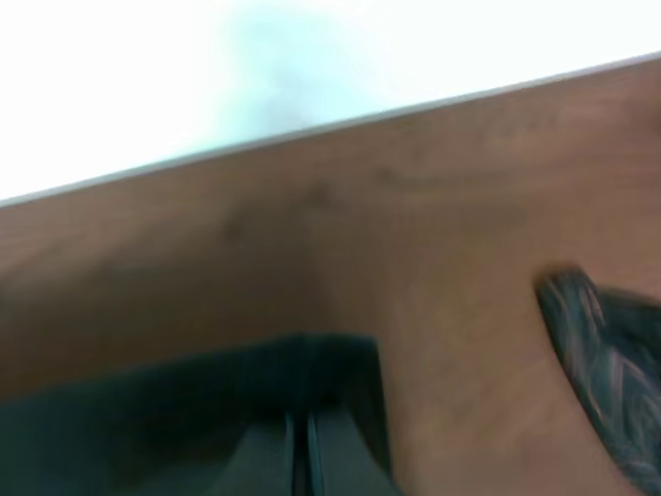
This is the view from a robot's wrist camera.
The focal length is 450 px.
At what distance from the camera does the spot at pixel (384, 391) appear?
[A] 40cm
[B] 70cm

A

How much is the distance from the spot at pixel (287, 120) to the spot at pixel (131, 29)?
[A] 18cm
[B] 9cm

A

Tell me which of the spot at pixel (131, 29) and the spot at pixel (324, 284) sits nearer to the lens.
[A] the spot at pixel (131, 29)
[B] the spot at pixel (324, 284)

A

